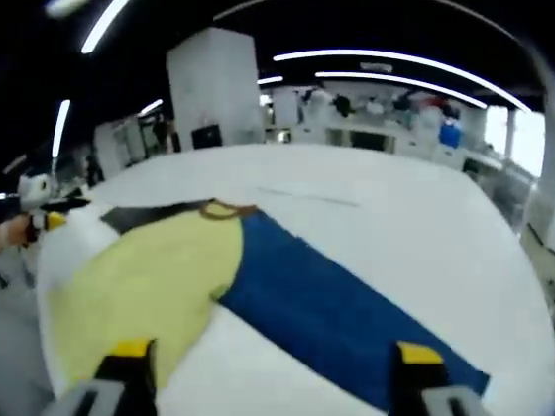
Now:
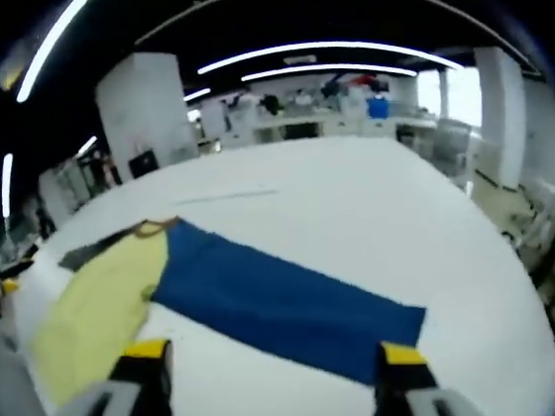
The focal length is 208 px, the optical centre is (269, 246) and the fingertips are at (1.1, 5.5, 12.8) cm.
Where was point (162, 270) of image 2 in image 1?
[236, 268]
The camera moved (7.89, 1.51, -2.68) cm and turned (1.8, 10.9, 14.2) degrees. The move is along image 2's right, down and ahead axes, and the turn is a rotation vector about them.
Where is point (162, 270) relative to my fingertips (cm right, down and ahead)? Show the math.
Same point in image 1: (236, 268)
Lens distortion: too large to triangulate
Depth by eye ≈ 28.3 cm
Right of the camera ≈ -16.3 cm
Down from the camera ≈ 3.7 cm
From the fingertips = (right, down, depth) − fingertips = (-16.3, 3.7, 28.3) − (1.1, 5.5, 12.8) = (-17.4, -1.8, 15.5) cm
Is that point where the fingertips would close? no
